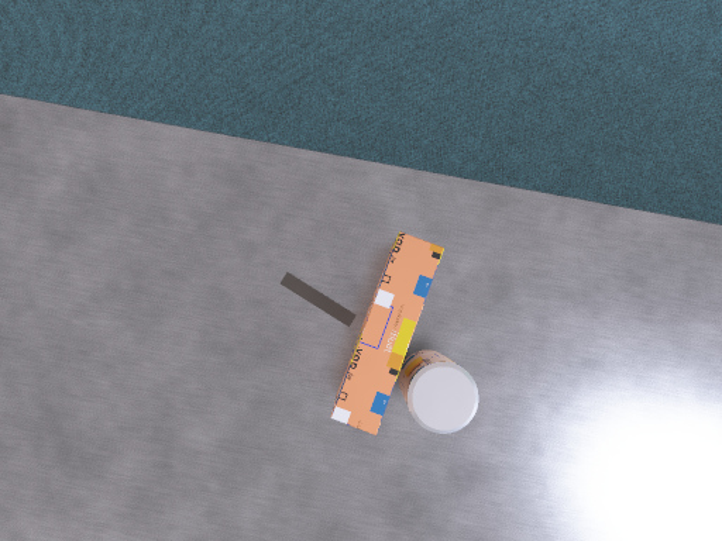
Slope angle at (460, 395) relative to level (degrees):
0
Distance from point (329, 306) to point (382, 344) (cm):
12.9
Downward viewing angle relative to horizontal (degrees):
87
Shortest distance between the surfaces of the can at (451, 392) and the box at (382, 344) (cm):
1.3
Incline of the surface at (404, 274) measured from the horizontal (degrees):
0
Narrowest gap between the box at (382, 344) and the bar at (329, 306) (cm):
1.0
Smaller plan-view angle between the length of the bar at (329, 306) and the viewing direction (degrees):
58
